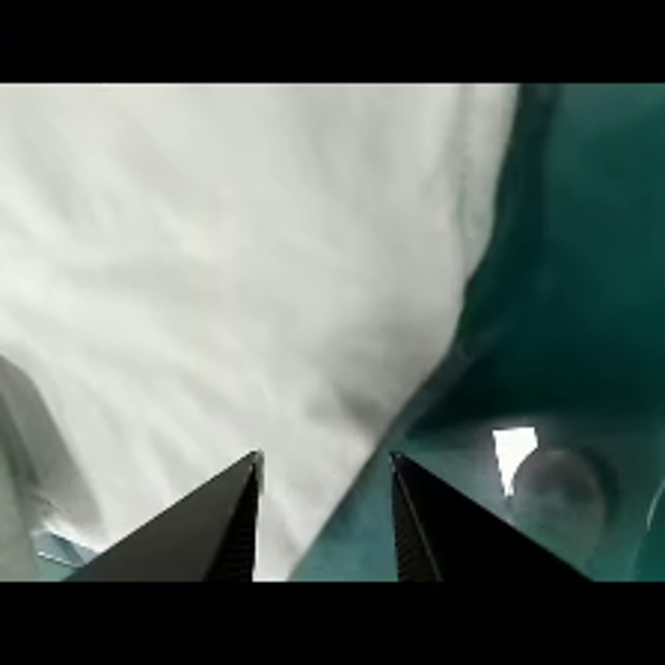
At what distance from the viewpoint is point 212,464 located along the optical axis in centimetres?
20.9

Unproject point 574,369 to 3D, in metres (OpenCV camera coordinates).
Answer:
(0.056, 0.000, 0.134)

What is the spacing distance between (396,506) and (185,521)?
0.055m

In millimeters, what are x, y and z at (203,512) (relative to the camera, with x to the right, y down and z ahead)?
(-16, 27, 130)

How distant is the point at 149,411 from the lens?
0.208 m

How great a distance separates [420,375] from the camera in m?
0.150

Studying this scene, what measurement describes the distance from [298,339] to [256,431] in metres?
0.039

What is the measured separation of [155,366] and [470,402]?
8.9cm

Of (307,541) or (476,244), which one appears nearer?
(476,244)

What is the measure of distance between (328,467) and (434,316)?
6.1cm

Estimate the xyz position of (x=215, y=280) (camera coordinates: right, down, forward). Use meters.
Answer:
(-0.017, -0.021, 0.160)

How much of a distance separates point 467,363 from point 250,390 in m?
0.060

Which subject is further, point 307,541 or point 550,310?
point 307,541

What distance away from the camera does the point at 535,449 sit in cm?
14.8

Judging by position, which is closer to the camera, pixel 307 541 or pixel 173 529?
pixel 173 529

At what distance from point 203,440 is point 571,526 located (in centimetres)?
10.3

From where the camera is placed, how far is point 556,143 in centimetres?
11.0

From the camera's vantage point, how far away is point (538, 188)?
11.5 cm

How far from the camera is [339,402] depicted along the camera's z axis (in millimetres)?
166

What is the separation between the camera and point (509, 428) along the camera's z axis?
0.487ft

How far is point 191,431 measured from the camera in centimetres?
20.3
